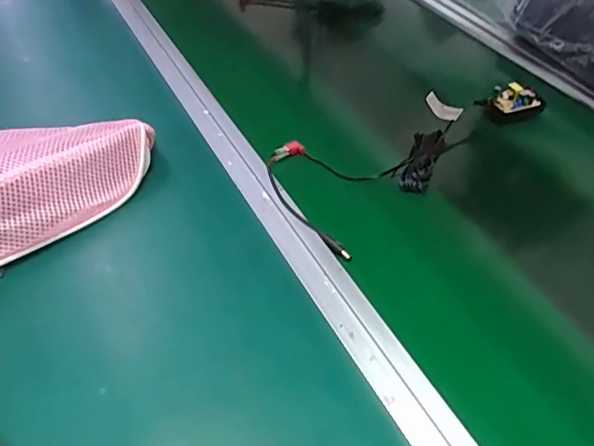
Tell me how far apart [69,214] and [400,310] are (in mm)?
825

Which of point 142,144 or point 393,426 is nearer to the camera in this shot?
point 393,426

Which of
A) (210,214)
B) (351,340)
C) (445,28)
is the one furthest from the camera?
(445,28)

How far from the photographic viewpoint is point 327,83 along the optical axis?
133.8cm

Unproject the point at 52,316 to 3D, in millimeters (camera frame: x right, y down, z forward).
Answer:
(-200, 76, 421)

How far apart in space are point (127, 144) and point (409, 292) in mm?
783

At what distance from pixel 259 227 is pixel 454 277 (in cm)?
78.8

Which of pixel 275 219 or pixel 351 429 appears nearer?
pixel 351 429

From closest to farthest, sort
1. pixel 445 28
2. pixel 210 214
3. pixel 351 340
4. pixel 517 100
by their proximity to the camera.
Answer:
pixel 351 340
pixel 210 214
pixel 517 100
pixel 445 28

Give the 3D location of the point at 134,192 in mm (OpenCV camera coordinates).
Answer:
(-160, -30, 511)

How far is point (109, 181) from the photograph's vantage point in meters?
0.495

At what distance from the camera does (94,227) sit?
48.2 cm

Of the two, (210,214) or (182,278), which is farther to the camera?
(210,214)

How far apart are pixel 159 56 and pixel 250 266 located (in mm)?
482

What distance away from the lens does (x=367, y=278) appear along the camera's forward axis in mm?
1102

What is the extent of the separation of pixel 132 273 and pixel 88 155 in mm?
121

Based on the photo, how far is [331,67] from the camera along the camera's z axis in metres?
1.306

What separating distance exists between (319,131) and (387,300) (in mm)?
525

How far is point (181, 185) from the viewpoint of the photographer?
1.689 ft

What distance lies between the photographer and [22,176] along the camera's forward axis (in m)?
0.439

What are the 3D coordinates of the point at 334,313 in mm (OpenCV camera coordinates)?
(31, 73, 418)

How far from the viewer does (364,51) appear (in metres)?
1.217

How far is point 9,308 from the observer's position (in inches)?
17.17
